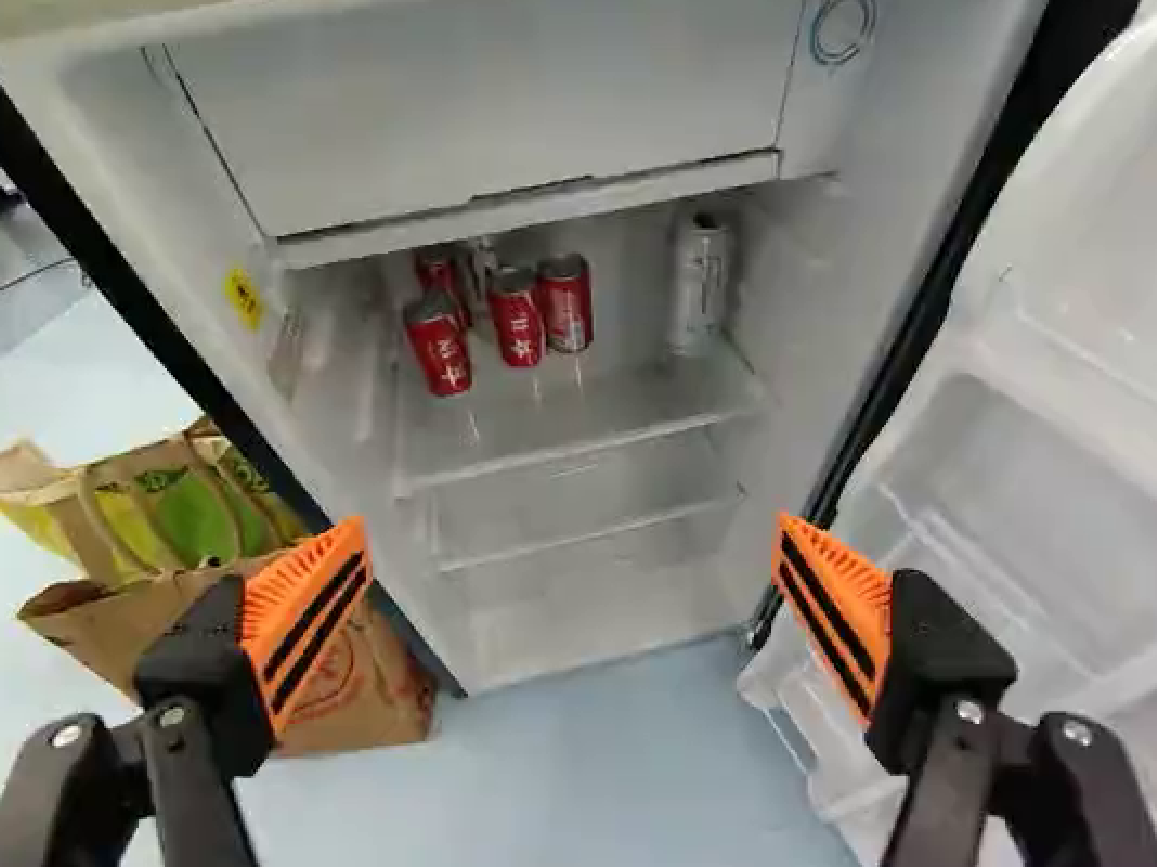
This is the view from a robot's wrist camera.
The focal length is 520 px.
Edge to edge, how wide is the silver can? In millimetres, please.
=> 53 mm
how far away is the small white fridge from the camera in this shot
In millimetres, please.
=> 339 mm
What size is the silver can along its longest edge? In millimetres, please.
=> 146 mm
